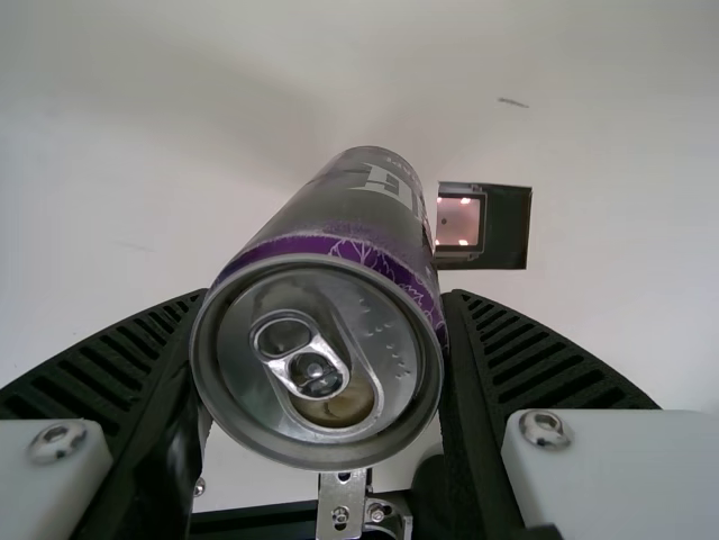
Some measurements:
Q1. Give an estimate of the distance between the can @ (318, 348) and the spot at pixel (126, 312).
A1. A straight line from the can @ (318, 348) to the spot at pixel (126, 312) would be 0.226m long.

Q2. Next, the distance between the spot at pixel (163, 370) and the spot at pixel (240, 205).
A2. The vector from the spot at pixel (163, 370) to the spot at pixel (240, 205) has a length of 0.195m.

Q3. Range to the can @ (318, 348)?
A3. The can @ (318, 348) sits 0.089m from the camera.

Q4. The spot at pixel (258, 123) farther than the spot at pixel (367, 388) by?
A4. The distance from the camera to the spot at pixel (258, 123) minus the distance to the spot at pixel (367, 388) comes out to 0.172m.

